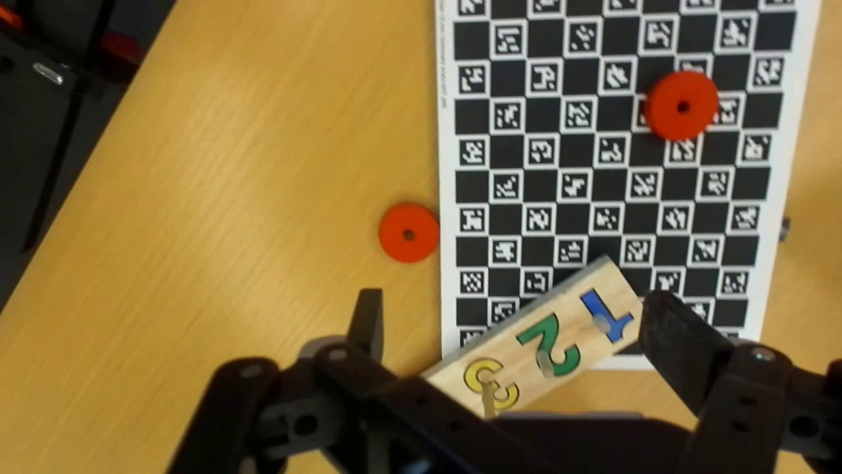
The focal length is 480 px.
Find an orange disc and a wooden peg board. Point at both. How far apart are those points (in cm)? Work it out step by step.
Orange disc: at (408, 222), depth: about 29.1 cm
Wooden peg board: at (554, 328), depth: about 29.4 cm
Gap in the image plane: about 11.0 cm
Depth gap = 29.4 - 29.1 = 0.3 cm
Straight-line distance = sqrt(gap in the image plane^2 + depth gap^2) = sqrt(11.0^2 + 0.3^2) = 11.0 cm
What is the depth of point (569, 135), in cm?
27.7
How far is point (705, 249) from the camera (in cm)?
29.0
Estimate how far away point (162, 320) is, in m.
0.32
